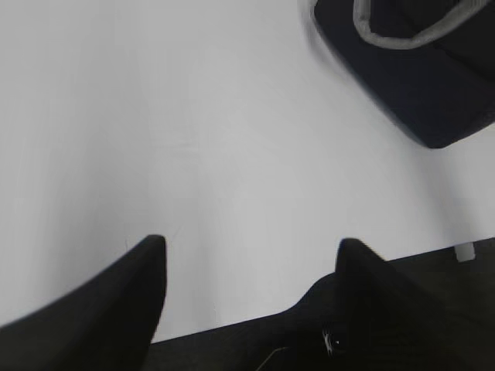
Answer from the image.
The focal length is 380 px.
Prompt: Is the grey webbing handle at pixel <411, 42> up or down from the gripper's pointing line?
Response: up

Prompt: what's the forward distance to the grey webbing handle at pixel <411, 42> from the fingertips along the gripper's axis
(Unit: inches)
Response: 11 in

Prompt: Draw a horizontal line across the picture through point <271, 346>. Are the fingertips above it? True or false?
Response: true

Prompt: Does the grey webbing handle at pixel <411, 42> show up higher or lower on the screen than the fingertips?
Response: higher

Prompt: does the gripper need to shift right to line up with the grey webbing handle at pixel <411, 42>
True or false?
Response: true

